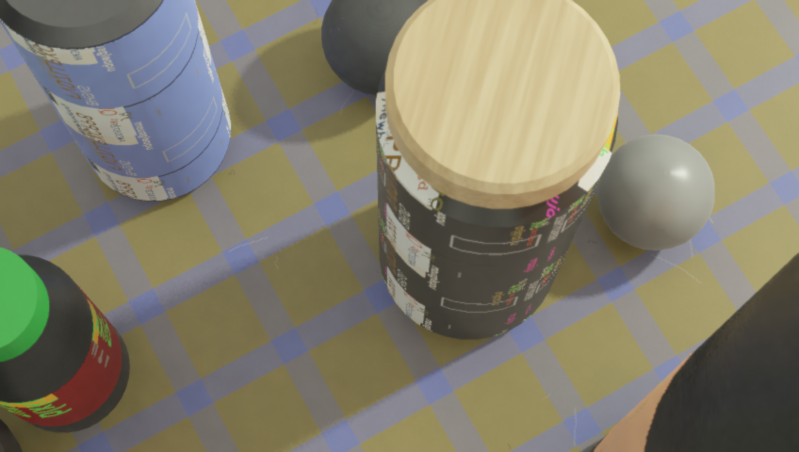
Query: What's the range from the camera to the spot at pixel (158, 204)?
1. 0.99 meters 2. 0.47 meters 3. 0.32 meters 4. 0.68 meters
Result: 2
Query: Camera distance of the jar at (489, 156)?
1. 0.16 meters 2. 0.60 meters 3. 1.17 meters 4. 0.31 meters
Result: 4
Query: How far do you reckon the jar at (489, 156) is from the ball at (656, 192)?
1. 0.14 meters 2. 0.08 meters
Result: 1
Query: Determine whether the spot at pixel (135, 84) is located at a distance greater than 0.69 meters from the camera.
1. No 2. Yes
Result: 1
